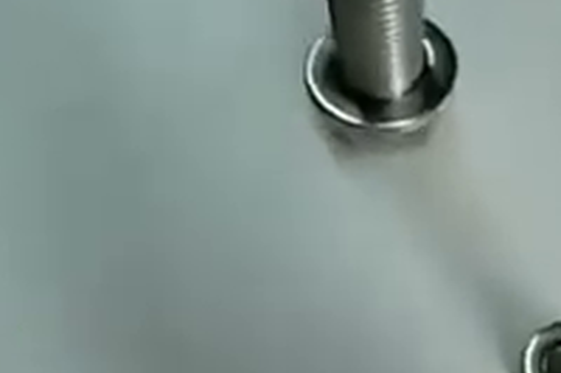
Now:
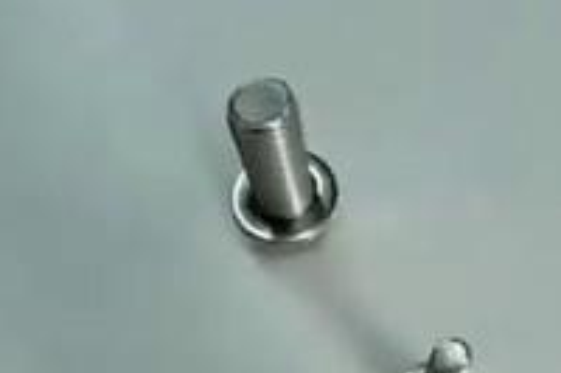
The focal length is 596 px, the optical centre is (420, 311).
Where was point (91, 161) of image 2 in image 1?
[136, 22]
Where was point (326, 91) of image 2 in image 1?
out of view
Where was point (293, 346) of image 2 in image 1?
[373, 269]
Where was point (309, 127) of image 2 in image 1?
out of view
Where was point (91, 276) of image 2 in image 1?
[115, 158]
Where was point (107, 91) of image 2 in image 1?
out of view
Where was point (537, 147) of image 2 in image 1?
out of view
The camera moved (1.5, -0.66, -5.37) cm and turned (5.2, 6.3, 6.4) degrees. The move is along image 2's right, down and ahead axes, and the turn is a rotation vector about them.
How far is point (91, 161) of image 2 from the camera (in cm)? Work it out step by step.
Same point in image 1: (136, 22)
Lens distortion: too large to triangulate
Depth by eye ≈ 21.2 cm
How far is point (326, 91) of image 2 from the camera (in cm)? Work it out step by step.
Same point in image 1: out of view, so can't triangulate
Depth by eye ≈ 22.8 cm
